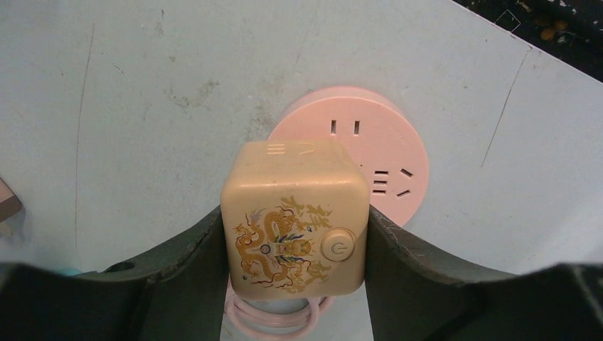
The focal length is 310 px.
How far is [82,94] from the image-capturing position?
7.77 inches

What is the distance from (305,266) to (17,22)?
0.219 meters

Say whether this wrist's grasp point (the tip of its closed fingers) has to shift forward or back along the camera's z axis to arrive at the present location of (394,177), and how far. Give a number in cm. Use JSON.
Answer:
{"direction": "forward", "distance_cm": 3.1}

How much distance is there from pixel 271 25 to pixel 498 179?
179mm

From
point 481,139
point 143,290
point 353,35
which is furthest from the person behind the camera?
point 481,139

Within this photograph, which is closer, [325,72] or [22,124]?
[325,72]

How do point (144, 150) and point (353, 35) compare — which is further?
point (144, 150)

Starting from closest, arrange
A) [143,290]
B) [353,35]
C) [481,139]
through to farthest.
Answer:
[143,290] → [353,35] → [481,139]

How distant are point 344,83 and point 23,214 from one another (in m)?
0.275

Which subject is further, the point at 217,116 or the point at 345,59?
the point at 217,116

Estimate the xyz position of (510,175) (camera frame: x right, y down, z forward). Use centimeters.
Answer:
(14.1, 0.3, 20.7)

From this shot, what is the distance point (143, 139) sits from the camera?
210mm

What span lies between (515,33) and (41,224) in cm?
36.8

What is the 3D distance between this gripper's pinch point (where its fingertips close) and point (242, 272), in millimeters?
44

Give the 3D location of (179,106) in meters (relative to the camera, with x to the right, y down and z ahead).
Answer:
(-0.081, -0.042, 0.198)

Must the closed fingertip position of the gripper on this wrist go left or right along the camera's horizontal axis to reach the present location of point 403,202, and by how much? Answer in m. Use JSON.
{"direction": "right", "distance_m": 0.064}

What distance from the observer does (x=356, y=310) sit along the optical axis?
0.277 meters

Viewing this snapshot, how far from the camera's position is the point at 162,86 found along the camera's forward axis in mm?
192

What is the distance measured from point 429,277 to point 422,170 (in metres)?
0.125

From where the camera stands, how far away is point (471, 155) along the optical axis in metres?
0.202

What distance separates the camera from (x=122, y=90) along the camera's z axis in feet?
0.639

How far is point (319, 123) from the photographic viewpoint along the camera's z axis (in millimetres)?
168

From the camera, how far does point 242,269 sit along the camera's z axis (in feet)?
0.386

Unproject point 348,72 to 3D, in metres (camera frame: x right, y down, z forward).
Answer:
(0.027, -0.059, 0.182)

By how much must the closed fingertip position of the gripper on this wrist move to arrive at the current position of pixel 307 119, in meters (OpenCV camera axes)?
(0.005, -0.046, 0.018)

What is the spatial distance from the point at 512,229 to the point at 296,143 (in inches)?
7.37

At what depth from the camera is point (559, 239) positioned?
228mm
